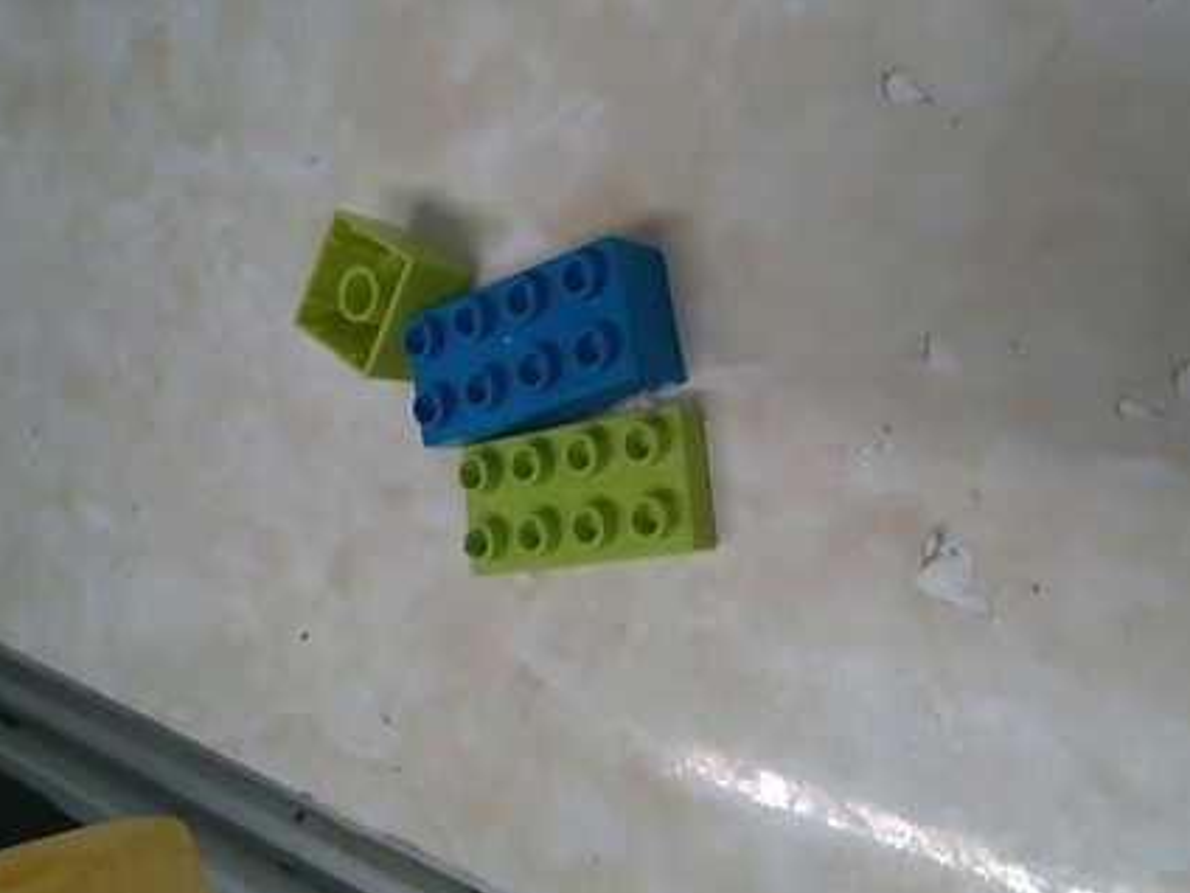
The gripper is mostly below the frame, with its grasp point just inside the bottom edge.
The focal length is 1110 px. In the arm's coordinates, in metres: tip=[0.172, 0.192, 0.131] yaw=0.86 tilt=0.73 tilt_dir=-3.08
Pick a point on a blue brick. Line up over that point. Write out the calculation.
Blue brick: at (534, 352)
Spot straight below the gripper: (1100, 678)
Offset right in the image ≈ -0.111 m
Offset up in the image ≈ 0.064 m
Image right, in the arm's axes = (cos(yaw), sin(yaw)) = (cos(0.86), sin(0.86)) = (0.652, 0.758)
Image up, in the arm's axes = (-sin(yaw), cos(yaw)) = (-0.758, 0.652)
Move = offset right * image right + offset up * image up = -0.111 * (0.652, 0.758) + 0.064 * (-0.758, 0.652) = (-0.121, -0.042) m
Goal = tip + move = (0.172, 0.192) + (-0.121, -0.042) = (0.051, 0.150) m
Distance to move = sqrt((-0.121)^2 + (-0.042)^2) = 0.128 m
Already lined up (within 0.02 m)? 0.128 >= 0.02, so no
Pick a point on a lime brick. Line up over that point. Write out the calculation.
Lime brick: at (610, 487)
Spot straight below the gripper: (1100, 678)
Offset right in the image ≈ -0.102 m
Offset up in the image ≈ 0.035 m
Image right, in the arm's axes = (cos(yaw), sin(yaw)) = (cos(0.86), sin(0.86)) = (0.652, 0.758)
Image up, in the arm's axes = (-sin(yaw), cos(yaw)) = (-0.758, 0.652)
Move = offset right * image right + offset up * image up = -0.102 * (0.652, 0.758) + 0.035 * (-0.758, 0.652) = (-0.093, -0.054) m
Goal = tip + move = (0.172, 0.192) + (-0.093, -0.054) = (0.079, 0.138) m
Distance to move = sqrt((-0.093)^2 + (-0.054)^2) = 0.108 m
Already lined up (within 0.02 m)? 0.108 >= 0.02, so no
